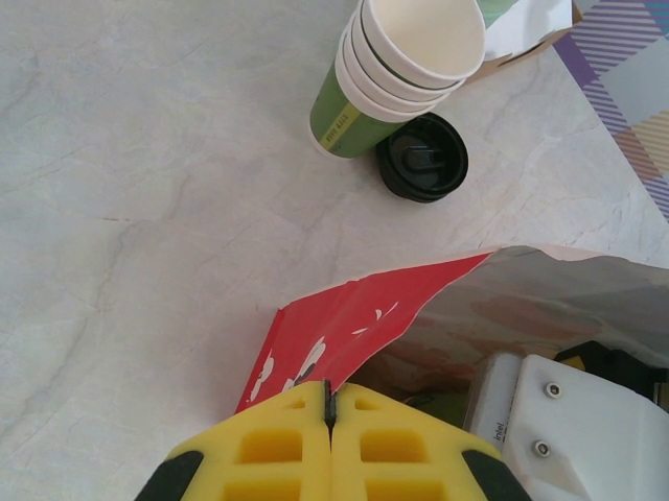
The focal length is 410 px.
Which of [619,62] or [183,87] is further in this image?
[619,62]

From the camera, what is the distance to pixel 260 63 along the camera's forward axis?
38.5 cm

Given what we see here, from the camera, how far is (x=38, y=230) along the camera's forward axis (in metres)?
0.29

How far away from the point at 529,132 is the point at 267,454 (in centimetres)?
53.3

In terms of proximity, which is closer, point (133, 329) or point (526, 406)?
point (526, 406)

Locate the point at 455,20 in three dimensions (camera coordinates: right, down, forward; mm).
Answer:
(83, -152, 266)

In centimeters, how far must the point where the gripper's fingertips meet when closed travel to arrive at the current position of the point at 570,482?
9.7

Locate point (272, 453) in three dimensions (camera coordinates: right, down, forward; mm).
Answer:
(-10, 36, 73)

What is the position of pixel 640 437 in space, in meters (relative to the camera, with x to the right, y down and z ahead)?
(0.106, 0.063, 0.138)

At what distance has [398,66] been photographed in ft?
0.82

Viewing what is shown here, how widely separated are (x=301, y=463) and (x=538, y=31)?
562 mm

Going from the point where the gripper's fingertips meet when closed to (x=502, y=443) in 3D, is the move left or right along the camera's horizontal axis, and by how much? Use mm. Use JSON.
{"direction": "right", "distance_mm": 61}

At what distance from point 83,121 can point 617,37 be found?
671 millimetres

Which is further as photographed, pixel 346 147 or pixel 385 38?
pixel 346 147

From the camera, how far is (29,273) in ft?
0.93

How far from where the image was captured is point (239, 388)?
316 mm

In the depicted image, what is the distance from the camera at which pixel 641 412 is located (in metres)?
0.14

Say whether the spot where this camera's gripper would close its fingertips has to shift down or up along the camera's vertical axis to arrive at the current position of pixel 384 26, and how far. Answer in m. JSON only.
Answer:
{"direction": "up", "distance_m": 0.168}

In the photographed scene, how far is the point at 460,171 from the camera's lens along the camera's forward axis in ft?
1.30

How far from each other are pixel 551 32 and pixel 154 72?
0.44 metres

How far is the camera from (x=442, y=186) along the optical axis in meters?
0.39

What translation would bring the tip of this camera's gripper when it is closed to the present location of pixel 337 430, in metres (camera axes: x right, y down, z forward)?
(0.001, -0.005, -0.023)

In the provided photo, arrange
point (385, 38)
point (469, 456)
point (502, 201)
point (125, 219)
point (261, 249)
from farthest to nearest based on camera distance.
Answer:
point (502, 201), point (261, 249), point (125, 219), point (385, 38), point (469, 456)

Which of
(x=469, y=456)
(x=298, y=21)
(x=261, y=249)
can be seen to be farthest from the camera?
(x=298, y=21)

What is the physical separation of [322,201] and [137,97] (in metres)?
0.18

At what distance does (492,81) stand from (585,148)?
0.527 feet

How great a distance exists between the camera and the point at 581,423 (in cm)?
14.2
